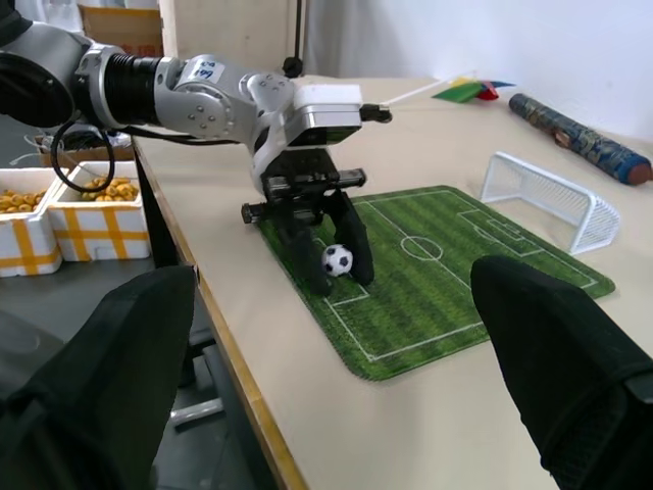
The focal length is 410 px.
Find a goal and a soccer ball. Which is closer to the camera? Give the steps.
Goal: at (599, 230), depth ≈ 35.3 cm
Soccer ball: at (337, 257), depth ≈ 28.2 cm
Comparison: 28.2 < 35.3
Closer to the camera: soccer ball
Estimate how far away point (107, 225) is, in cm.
154.2
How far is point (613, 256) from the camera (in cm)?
35.7
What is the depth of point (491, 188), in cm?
46.6
